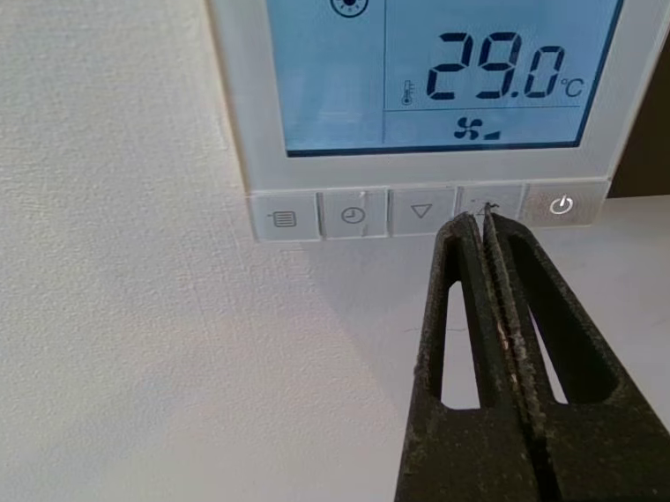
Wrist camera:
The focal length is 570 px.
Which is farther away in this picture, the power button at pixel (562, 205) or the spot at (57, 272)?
The spot at (57, 272)

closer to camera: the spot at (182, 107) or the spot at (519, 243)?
The spot at (519, 243)

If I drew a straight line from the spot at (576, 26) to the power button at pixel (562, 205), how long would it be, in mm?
About 43 mm

